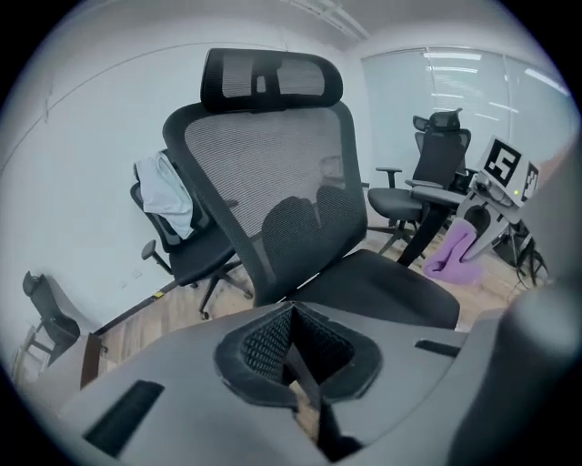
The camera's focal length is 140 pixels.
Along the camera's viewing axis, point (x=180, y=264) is 71 cm out.
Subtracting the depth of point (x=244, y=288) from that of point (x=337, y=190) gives -58 cm.
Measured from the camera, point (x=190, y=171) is 22 cm away.
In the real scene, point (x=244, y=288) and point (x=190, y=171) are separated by 92 cm, point to point.
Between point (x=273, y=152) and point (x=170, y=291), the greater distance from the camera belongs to point (x=170, y=291).
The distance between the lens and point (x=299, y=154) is 31 cm.
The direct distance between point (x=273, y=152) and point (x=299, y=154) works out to 7 cm.
